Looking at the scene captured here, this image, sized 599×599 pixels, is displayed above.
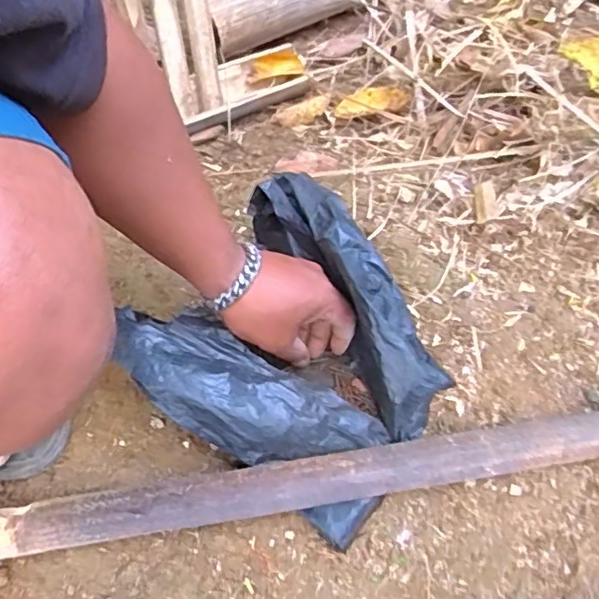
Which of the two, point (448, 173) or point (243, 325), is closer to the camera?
point (243, 325)

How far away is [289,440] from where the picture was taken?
0.448 m

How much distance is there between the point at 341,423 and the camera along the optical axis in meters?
0.455

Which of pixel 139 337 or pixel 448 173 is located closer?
pixel 139 337

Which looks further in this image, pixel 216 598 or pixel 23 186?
pixel 216 598

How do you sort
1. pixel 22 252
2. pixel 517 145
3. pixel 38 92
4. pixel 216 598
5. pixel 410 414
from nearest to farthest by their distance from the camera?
pixel 22 252 < pixel 38 92 < pixel 216 598 < pixel 410 414 < pixel 517 145

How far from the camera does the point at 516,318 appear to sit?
543 millimetres

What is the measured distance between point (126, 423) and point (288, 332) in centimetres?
17.1

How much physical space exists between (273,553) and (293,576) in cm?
2.2

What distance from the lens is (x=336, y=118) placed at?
0.761m

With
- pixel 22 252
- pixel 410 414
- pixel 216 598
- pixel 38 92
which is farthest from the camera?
pixel 410 414

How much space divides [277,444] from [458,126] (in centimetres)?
46.6

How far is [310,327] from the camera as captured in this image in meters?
0.519

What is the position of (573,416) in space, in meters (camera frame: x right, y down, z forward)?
(0.226, 0.097, 0.477)

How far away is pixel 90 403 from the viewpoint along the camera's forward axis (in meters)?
0.522

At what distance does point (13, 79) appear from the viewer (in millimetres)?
239

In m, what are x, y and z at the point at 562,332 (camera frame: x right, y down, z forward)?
(0.243, 0.030, 0.535)

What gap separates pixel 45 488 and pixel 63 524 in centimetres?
5.9

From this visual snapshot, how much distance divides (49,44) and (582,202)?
0.544 meters

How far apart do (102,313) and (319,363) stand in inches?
12.75

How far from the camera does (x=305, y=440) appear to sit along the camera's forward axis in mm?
448

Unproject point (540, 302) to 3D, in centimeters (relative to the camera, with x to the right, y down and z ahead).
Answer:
(23.3, 0.3, 56.0)

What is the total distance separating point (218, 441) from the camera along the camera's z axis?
1.473ft
